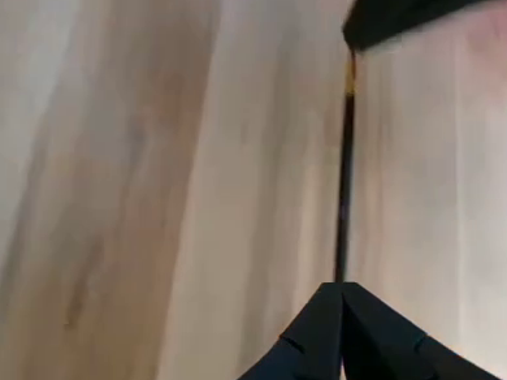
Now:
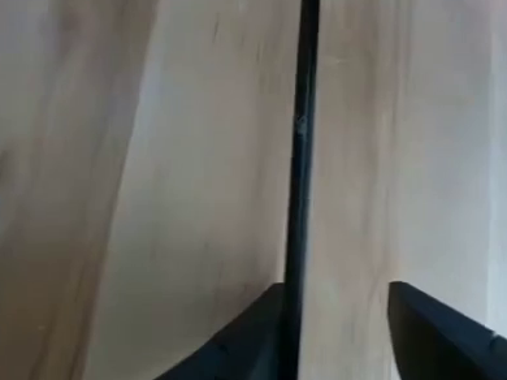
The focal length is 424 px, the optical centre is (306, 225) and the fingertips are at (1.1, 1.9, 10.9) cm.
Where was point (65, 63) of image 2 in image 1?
[136, 168]
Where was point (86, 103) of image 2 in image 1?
[151, 198]
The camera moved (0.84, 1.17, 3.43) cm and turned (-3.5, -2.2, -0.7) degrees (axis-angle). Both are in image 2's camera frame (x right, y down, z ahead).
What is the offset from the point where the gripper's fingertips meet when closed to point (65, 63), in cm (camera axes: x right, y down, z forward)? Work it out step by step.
Same point in image 1: (136, 168)
Lens distortion: small
Corrected for the turn = (136, 168) rotated by (3.5, 2.2, 0.7) degrees = (154, 140)
Shift in x = 154 - 65 = 89 px
Pixels from centre = 154 - 306 = -152 px
Depth = (focal length · move right - pixels from centre · move ahead) / shift = (424 · 0.84 - (-152) · 3.43) / 89 = (356.16 - (-521.36)) / 89 = 877.52 / 89 = 9.9 cm
Right of the camera = (x - centre x) · depth / focal length = (65 - 306) · 9.9 / 424 = -5.6 cm
Down from the camera = (y - centre y) · depth / focal length = (63 - 225) · 9.9 / 424 = -3.8 cm
Offset = (right, down, depth) - fingertips = (-5.6, -3.8, 9.9) - (1.1, 1.9, 10.9) = (-6.7, -5.7, -1.0) cm
Between the fingers? no
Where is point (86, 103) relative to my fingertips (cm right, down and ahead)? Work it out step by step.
Same point in image 1: (151, 198)
Lens distortion: small
Corrected for the turn = (151, 198) rotated by (3.5, 2.2, 0.7) degrees = (169, 171)
Shift in x = 169 - 86 = 83 px
Pixels from centre = 169 - 306 = -137 px
Depth = (focal length · move right - pixels from centre · move ahead) / shift = (424 · 0.84 - (-137) · 3.43) / 83 = (356.16 - (-469.91)) / 83 = 826.07 / 83 = 10.0 cm
Right of the camera = (x - centre x) · depth / focal length = (86 - 306) · 10.0 / 424 = -5.2 cm
Down from the camera = (y - centre y) · depth / focal length = (103 - 225) · 10.0 / 424 = -2.9 cm
Offset = (right, down, depth) - fingertips = (-5.2, -2.9, 10.0) - (1.1, 1.9, 10.9) = (-6.3, -4.8, -0.9) cm
Between the fingers? no
